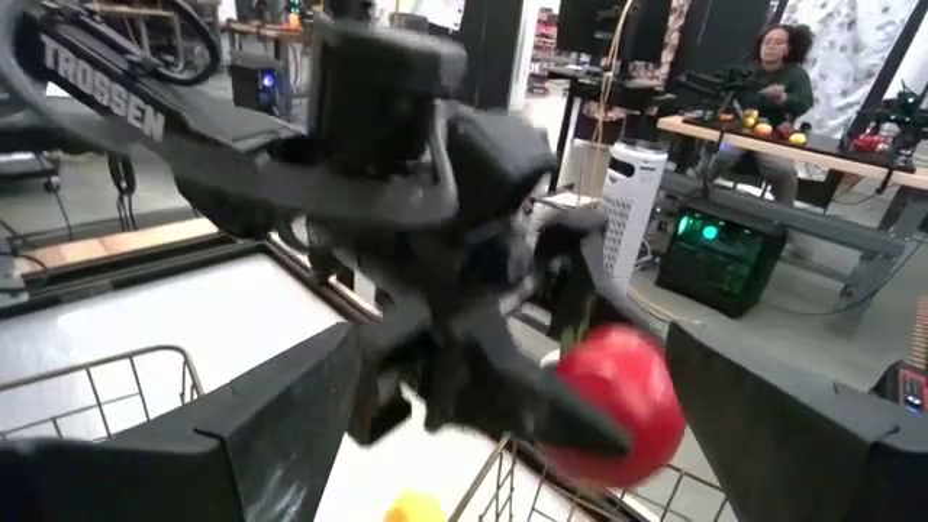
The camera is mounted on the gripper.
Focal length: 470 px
Prompt: Is my end effector aligned on the red fruit at pixel <614, 367> inside 1.2 inches? Answer yes or no.
Response: No.

Prompt: In gripper-forward terms, how far away is the red fruit at pixel <614, 367> from the tips? Report lengths in inches. Round it.
Response: 3

